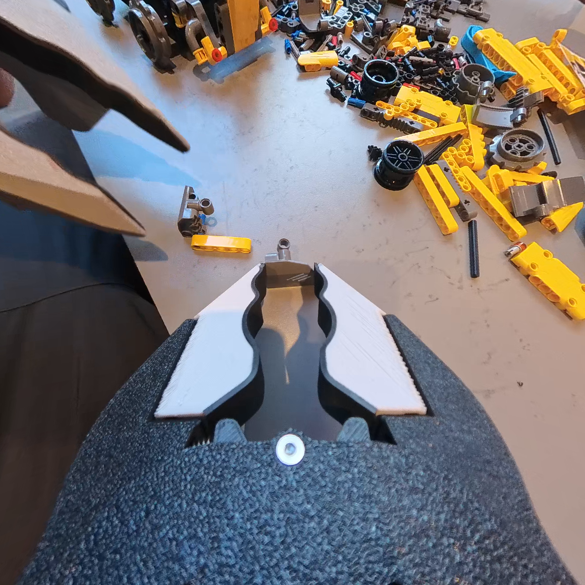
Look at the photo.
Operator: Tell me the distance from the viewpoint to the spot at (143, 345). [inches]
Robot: Estimated at 9.3 inches.
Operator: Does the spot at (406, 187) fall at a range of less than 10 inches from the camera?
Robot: yes
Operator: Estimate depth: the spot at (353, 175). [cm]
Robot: Roughly 19.8 centimetres from the viewpoint.
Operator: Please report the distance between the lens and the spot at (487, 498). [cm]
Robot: The spot at (487, 498) sits about 4.8 centimetres away.
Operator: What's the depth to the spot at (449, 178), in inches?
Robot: The spot at (449, 178) sits about 7.6 inches away.
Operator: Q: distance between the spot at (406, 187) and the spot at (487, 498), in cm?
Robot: Somewhere around 20.2 centimetres.
